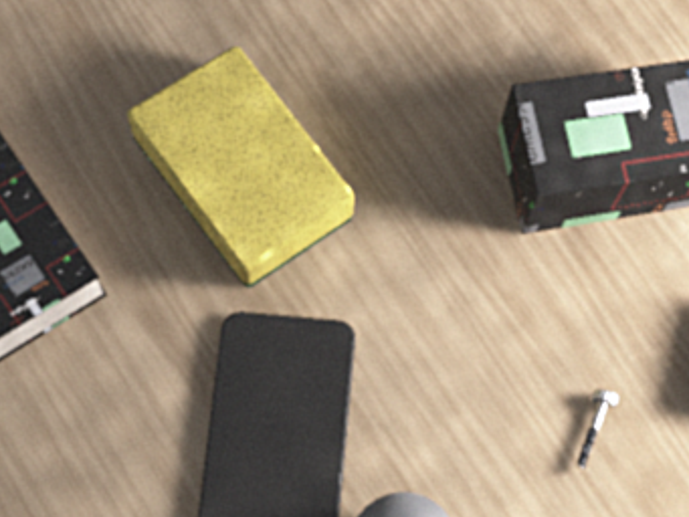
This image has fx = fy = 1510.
how far is it the point at (611, 164) to the point at (237, 330)
Report lengths in m.
0.224 m
distance from camera to the point at (611, 164)? Report lengths in m.
0.817 m
What depth would a depth sensor at the camera report for the point at (213, 495)? Report lengths in m.
0.815 m
